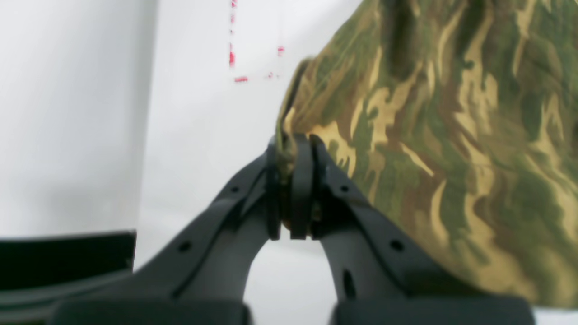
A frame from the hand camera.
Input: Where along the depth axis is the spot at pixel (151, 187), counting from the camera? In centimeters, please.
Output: 39.1 centimeters
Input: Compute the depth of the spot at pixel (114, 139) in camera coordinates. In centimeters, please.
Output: 44.3 centimeters
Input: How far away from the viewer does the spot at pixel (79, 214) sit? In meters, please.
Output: 0.423 meters
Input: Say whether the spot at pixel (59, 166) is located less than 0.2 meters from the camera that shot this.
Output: No
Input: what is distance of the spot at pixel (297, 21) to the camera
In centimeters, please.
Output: 33.9 centimeters
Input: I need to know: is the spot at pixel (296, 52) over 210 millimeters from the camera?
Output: Yes
